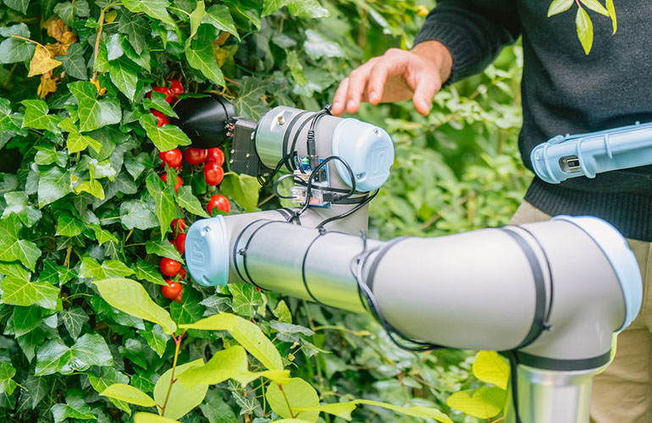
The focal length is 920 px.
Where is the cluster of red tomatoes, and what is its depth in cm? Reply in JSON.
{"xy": [211, 179], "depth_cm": 112.3}
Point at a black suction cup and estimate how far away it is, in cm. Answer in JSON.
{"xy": [204, 120], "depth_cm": 106.0}
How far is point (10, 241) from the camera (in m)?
1.00
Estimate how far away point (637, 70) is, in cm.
107.0
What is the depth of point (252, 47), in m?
1.22
